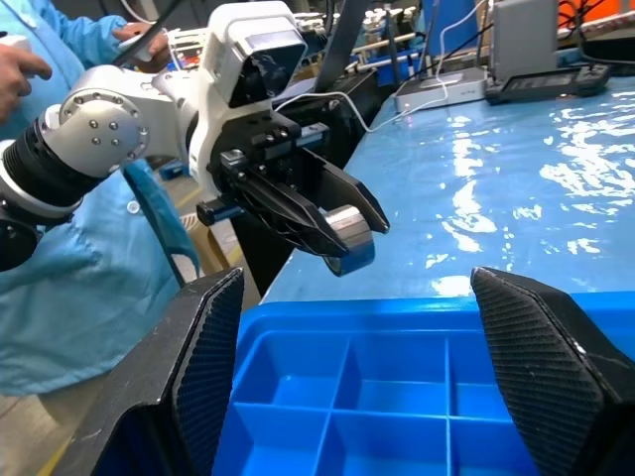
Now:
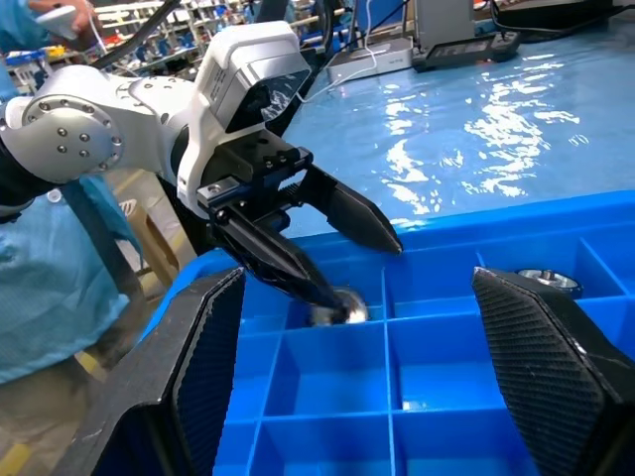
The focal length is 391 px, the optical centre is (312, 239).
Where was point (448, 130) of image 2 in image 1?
[524, 174]
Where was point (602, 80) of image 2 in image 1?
out of view
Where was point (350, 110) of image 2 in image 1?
[416, 143]
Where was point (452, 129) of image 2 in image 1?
[529, 173]
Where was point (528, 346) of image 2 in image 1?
on the gripper
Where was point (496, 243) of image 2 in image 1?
hidden
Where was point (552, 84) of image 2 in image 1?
out of view
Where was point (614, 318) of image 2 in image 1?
out of view
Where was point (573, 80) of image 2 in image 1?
out of view
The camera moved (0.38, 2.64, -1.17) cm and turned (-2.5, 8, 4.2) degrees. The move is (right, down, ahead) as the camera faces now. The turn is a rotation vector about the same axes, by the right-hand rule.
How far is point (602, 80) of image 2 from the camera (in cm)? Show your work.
Match in image 1: out of view, so can't triangulate
Depth ≈ 50.6 cm
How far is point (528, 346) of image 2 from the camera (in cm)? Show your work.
Match in image 1: it moves with the camera, so can't triangulate
Depth ≈ 7.7 cm
